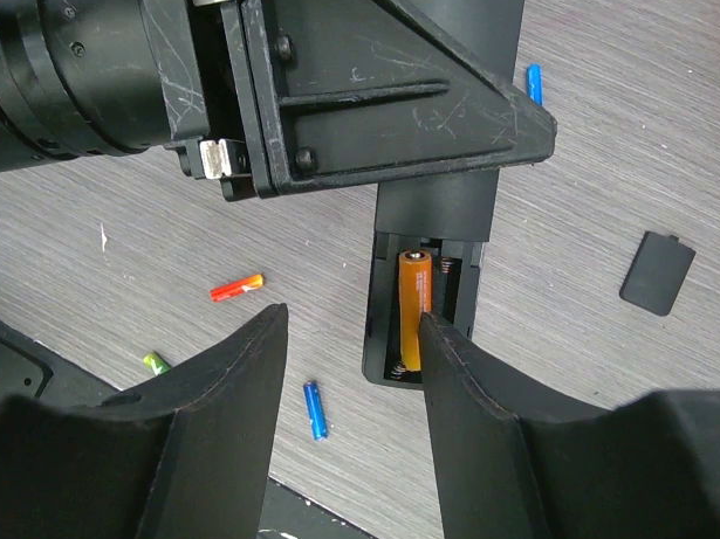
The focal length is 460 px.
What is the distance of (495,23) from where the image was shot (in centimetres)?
13.1

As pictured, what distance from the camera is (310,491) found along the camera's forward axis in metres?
0.350

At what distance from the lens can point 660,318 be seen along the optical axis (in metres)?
0.344

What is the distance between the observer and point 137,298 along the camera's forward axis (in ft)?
1.201

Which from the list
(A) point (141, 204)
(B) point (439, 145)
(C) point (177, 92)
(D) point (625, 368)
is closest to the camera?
(C) point (177, 92)

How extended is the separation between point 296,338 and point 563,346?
20.4 centimetres

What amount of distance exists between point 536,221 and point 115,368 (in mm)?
352

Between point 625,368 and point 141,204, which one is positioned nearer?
point 625,368

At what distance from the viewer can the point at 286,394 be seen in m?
0.356

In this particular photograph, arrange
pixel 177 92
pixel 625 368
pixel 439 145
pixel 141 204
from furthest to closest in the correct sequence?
pixel 141 204 > pixel 625 368 > pixel 439 145 > pixel 177 92

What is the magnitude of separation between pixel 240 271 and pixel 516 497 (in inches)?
12.74

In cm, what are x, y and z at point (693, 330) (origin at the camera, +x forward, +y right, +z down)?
(34.3, 25.2, 4.6)

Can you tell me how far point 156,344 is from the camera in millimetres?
363

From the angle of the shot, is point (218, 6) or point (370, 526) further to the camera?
point (370, 526)

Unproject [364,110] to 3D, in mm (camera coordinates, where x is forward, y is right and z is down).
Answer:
(130, 1, -45)

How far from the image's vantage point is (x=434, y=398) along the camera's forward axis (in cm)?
11.8

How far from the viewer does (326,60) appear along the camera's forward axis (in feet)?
0.416

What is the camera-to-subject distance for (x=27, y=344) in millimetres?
367

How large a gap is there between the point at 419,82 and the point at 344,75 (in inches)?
0.83

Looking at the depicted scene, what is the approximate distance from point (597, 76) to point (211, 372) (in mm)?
386

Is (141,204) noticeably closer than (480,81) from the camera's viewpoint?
No

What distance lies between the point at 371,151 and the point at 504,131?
38mm

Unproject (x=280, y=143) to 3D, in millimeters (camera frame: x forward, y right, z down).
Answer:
(118, -21, -33)
